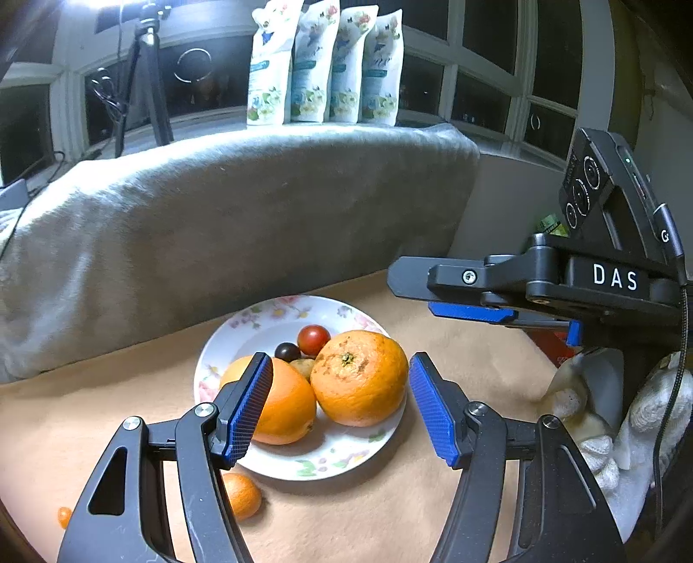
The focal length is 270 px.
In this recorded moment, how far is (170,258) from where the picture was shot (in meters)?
0.192

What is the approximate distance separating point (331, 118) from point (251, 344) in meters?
0.363

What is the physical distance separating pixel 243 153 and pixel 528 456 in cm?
24.5

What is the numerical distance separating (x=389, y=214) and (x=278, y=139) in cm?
15.0

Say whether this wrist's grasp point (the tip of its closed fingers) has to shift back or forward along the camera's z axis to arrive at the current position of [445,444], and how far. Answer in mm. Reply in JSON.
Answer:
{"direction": "back", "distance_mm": 63}

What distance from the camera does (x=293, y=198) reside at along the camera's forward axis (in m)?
0.227

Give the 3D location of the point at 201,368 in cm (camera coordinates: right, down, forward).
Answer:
(-12.1, 7.0, 20.0)

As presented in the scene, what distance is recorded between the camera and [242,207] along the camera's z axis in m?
0.208

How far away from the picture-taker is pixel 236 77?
0.654 meters

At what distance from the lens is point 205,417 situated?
0.223ft

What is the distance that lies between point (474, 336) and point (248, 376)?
0.270 metres

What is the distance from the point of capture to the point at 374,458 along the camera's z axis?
0.591 ft

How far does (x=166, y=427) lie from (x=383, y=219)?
279 millimetres

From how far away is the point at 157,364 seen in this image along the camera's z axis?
8.56 inches

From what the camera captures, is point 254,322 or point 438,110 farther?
point 438,110

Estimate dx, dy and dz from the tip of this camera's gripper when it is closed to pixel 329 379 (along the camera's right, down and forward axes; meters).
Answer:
(-0.008, 0.027, 0.042)

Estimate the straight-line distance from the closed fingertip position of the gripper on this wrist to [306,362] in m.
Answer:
0.101

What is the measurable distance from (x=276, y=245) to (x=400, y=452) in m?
0.216

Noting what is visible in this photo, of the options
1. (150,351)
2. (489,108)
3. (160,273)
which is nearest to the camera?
(160,273)

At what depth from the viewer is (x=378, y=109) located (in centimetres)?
37.6

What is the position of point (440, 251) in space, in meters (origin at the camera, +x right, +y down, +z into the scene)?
(0.150, -0.055, 0.383)

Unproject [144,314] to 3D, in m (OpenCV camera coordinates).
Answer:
(-0.186, 0.025, 0.201)

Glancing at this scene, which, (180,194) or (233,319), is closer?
(180,194)

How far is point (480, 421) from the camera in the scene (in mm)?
67

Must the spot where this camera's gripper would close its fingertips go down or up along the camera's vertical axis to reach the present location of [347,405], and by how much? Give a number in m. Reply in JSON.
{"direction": "down", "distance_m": 0.042}

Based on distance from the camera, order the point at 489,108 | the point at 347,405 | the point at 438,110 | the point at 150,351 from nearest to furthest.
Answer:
the point at 347,405
the point at 150,351
the point at 438,110
the point at 489,108

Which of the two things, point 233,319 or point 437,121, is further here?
point 437,121
